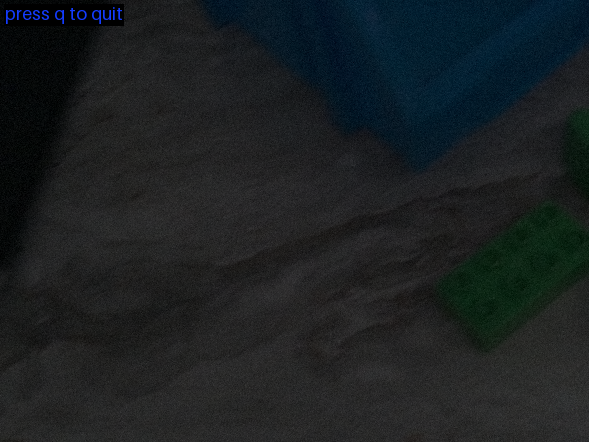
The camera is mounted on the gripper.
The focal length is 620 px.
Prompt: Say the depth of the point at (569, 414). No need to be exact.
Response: roughly 227 mm

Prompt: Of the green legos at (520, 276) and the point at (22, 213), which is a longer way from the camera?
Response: the point at (22, 213)

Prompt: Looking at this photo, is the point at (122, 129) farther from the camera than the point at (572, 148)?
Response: yes

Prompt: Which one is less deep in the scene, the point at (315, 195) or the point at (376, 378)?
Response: the point at (376, 378)

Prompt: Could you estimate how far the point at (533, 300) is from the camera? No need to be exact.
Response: roughly 237 mm

